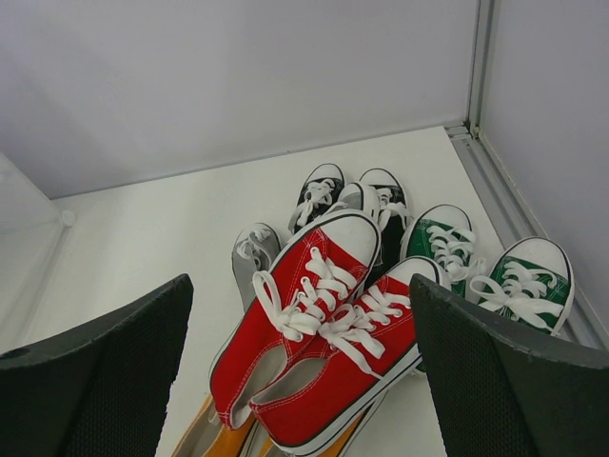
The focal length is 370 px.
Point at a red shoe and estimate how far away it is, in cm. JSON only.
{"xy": [322, 266], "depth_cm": 38.1}
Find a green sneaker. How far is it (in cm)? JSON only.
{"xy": [527, 288], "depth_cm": 41.4}
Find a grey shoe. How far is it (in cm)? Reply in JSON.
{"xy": [257, 248], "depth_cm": 50.7}
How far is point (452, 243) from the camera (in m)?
0.466
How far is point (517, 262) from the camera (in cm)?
45.4
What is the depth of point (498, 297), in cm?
37.8
